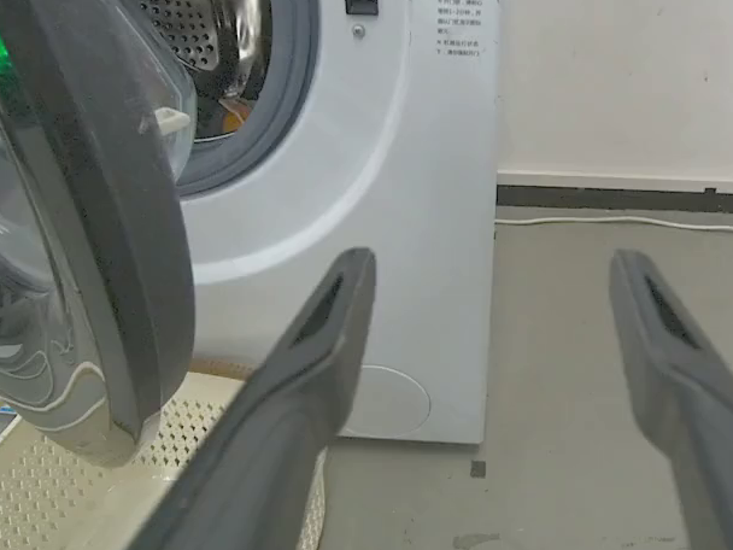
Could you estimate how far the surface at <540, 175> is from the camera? I'd estimate 100.4 cm.
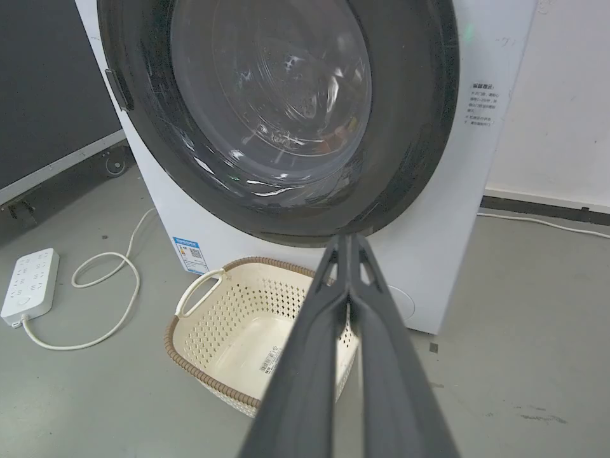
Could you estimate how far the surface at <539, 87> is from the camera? I'd estimate 69.7 cm.
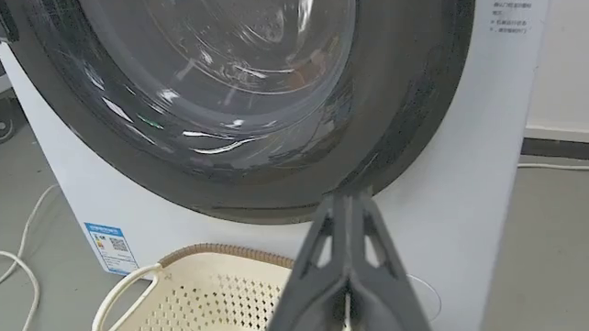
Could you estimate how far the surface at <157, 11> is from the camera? I'd estimate 50.2 cm.
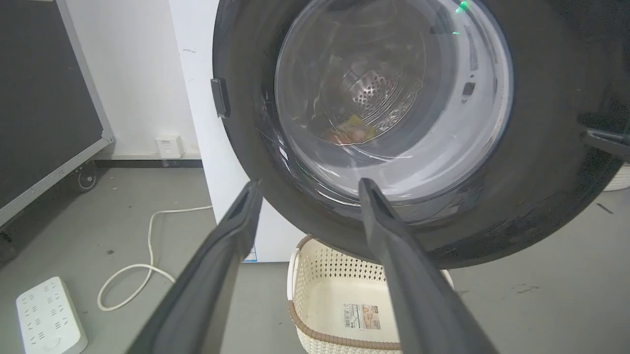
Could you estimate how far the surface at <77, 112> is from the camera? I'd estimate 84.2 cm.
